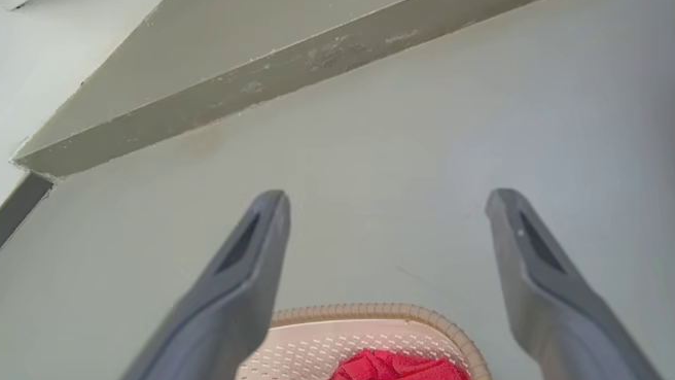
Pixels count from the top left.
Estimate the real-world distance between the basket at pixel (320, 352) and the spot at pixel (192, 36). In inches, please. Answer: 21.1 inches
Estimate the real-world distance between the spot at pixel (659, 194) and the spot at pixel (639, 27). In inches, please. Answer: 7.4 inches
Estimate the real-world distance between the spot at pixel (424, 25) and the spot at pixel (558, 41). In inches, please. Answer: 6.2 inches
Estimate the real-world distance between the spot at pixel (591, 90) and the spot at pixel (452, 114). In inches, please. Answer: 5.7 inches
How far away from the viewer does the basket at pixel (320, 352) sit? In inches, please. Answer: 16.3 inches
